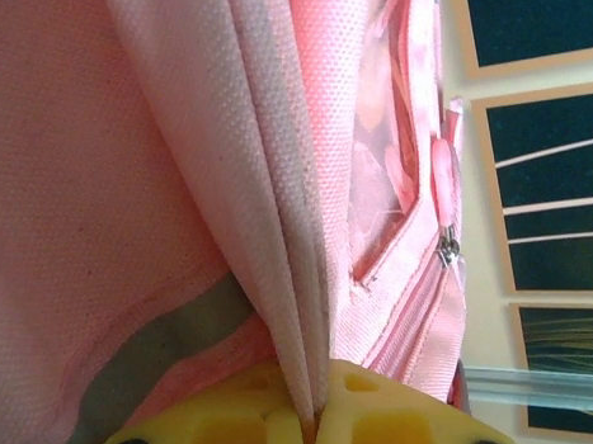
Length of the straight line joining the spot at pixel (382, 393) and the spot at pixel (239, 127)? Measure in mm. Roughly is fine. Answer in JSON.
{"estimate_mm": 46}
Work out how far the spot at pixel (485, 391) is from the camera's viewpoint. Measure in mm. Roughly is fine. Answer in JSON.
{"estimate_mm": 851}
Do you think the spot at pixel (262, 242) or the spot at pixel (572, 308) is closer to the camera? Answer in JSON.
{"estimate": "spot at pixel (262, 242)"}
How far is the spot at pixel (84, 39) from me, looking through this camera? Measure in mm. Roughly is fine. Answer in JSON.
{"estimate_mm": 73}
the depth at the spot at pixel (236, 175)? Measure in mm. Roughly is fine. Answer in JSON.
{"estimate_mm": 68}
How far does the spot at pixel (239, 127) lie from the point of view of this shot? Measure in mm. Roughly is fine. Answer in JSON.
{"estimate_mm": 66}
